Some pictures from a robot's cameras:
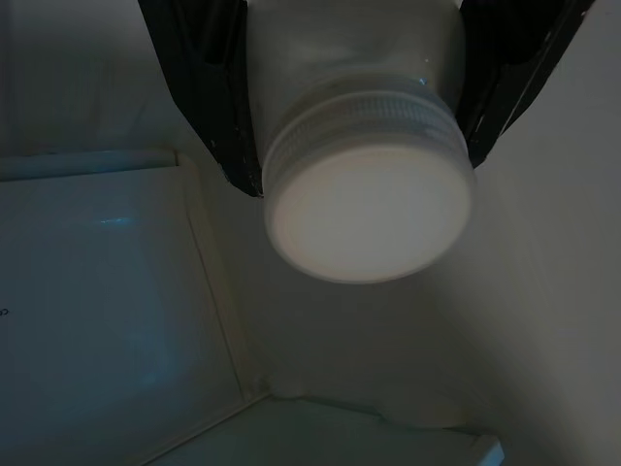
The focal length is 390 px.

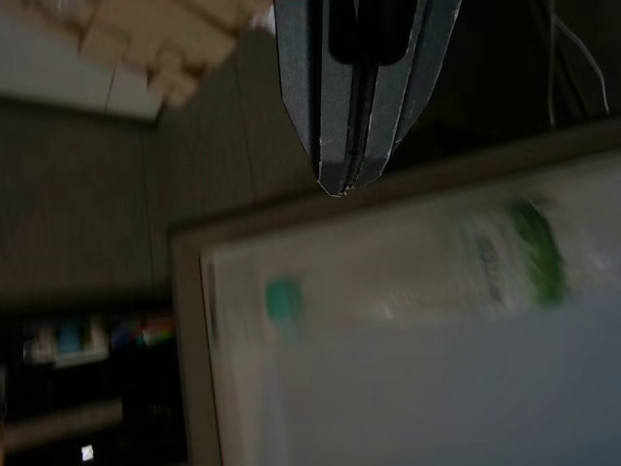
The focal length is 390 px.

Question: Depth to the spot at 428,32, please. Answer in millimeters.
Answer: ~67 millimeters.

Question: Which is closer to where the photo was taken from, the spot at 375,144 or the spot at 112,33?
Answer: The spot at 375,144.

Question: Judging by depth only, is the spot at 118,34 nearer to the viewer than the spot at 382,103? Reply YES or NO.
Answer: NO.

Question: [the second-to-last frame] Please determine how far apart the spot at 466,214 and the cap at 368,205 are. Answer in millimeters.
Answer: ~18 millimeters.

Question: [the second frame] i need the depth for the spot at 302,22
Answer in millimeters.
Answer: ~64 millimeters.

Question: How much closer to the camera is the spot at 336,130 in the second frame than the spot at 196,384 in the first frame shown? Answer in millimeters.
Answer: 249 millimeters.

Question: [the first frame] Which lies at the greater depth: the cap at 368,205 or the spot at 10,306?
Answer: The spot at 10,306.

